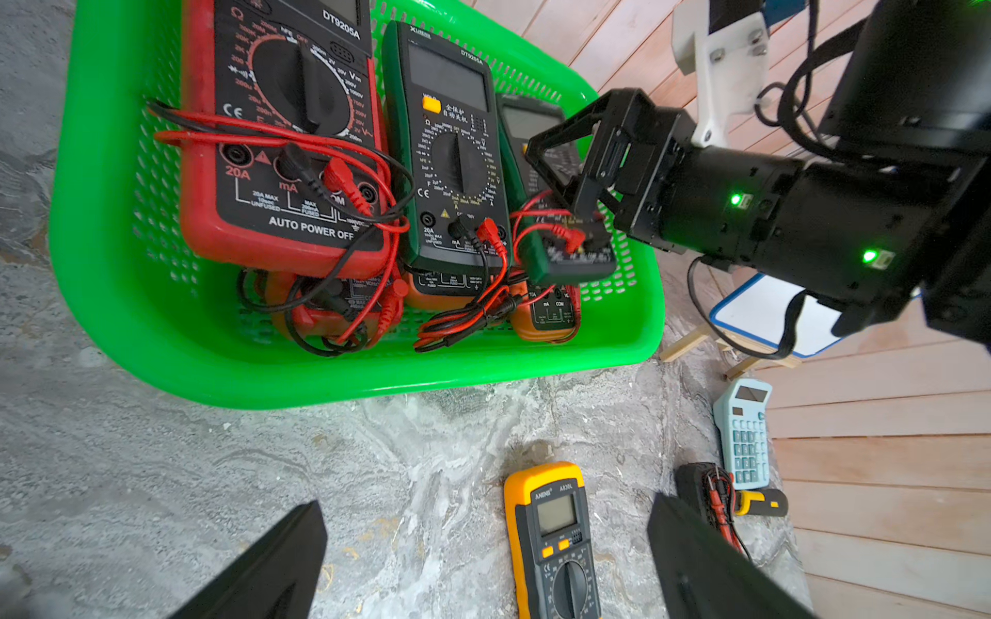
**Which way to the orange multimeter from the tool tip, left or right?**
right

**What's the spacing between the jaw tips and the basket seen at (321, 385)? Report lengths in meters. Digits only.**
0.091

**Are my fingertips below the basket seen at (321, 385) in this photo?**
yes

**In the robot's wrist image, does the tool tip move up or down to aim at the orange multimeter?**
down

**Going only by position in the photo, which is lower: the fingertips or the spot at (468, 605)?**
the spot at (468, 605)

